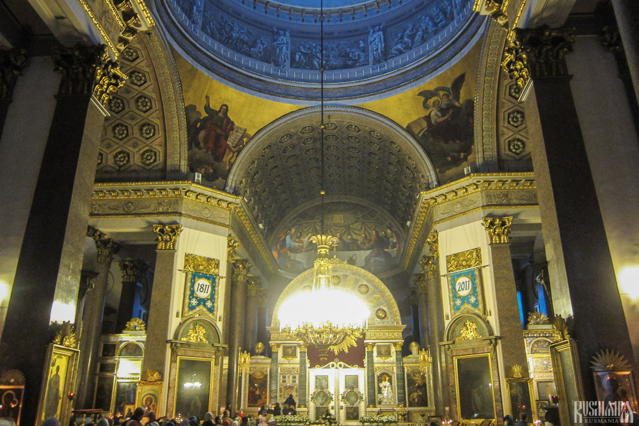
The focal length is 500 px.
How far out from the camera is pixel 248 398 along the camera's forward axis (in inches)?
655

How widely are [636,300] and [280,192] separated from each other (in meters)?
17.2

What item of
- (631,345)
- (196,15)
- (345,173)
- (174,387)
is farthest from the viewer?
(345,173)

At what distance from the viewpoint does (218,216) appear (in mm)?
15555

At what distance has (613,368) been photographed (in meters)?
5.91

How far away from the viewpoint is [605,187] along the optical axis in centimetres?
681

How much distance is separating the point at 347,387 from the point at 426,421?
115 inches

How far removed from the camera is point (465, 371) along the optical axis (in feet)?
44.2

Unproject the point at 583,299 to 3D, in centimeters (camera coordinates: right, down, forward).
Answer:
(331, 108, 627)

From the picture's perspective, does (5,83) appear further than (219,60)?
No

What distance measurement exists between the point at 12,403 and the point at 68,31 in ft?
17.4

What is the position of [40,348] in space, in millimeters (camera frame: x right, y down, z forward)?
(-3521, 1708, 6301)

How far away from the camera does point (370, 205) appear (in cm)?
2559

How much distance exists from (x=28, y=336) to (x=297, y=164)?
1521cm

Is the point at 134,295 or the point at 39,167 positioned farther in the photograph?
the point at 134,295

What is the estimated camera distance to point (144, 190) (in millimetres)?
14969

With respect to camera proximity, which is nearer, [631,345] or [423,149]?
[631,345]

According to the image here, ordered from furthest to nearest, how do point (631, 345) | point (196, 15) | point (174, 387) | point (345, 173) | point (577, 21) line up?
1. point (345, 173)
2. point (196, 15)
3. point (174, 387)
4. point (577, 21)
5. point (631, 345)

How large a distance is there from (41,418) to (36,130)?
407 centimetres

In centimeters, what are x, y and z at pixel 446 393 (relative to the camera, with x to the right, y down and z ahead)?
(374, 533, 1473)

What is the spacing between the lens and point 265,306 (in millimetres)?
24406

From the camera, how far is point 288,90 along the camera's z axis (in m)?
17.4

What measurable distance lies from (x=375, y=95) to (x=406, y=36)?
91.6 inches
